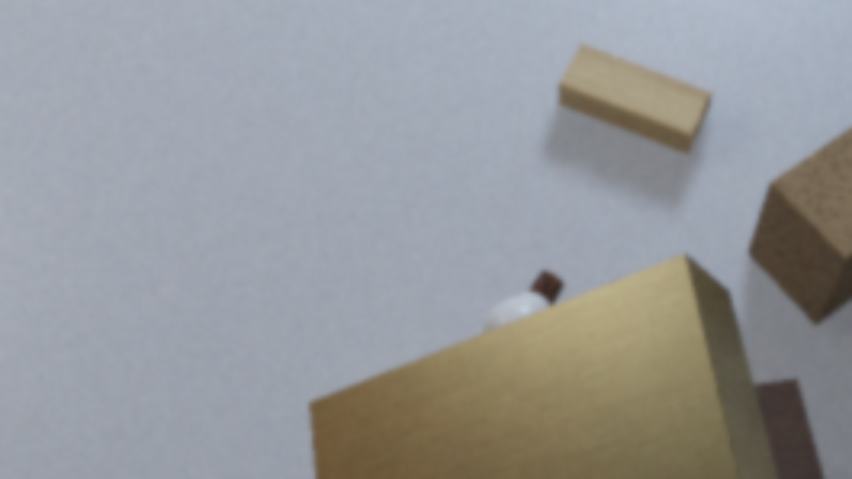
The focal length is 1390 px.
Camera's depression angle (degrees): 61
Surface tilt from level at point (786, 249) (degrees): 90
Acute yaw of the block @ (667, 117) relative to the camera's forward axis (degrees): 58
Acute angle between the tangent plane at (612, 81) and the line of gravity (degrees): 89
